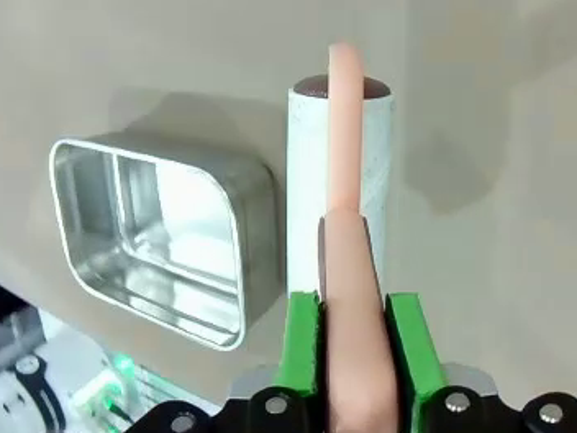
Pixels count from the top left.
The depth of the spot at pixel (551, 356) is 31.7 cm.
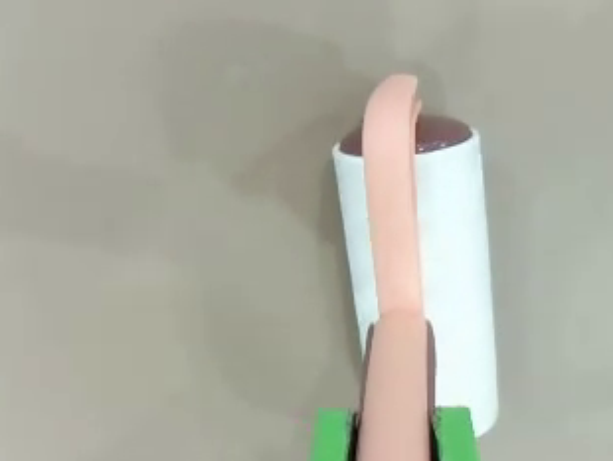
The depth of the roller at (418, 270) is 17.7 cm.
